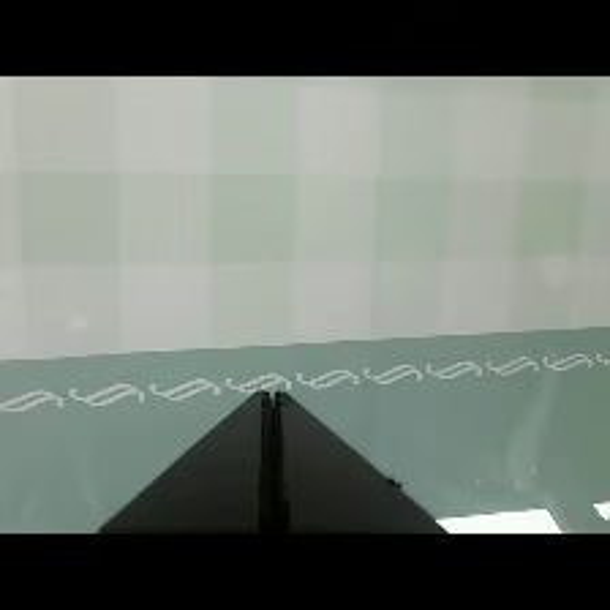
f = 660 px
What's nearer the camera in this picture, the spot at <211, 238> or the spot at <597, 183>?
spot at <211, 238>
From the camera, how far is the spot at <344, 328>? (Unit: cm) Digits only.
31.4
How far off is the spot at <398, 172> from whoever took this picture? (Unit: cm) Digits only.
30.5
How far is it from the spot at <524, 292> over to the spot at <113, 447>? (Unit: cm) Digits only.
21.8
Please report the distance between the lens and the spot at <524, 292>. (Unit: cm) Digits only.
33.8
